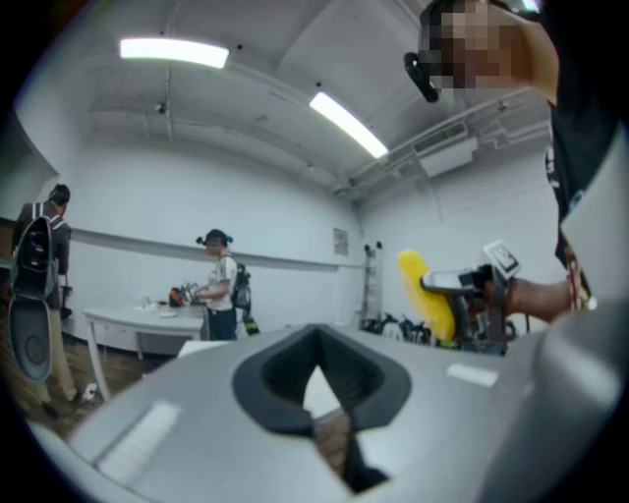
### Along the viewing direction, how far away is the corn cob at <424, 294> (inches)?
Looks like 7.6 inches.

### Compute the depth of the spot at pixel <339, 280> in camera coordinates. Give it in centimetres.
293.7 centimetres from the camera.

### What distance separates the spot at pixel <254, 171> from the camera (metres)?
The camera is 2.156 metres from the spot at pixel <254, 171>.

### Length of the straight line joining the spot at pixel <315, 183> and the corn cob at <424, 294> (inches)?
Best guess: 122.2 inches.

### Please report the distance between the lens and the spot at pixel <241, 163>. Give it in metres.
I'd estimate 2.039 metres.

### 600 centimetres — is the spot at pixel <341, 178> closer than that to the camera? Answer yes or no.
Yes

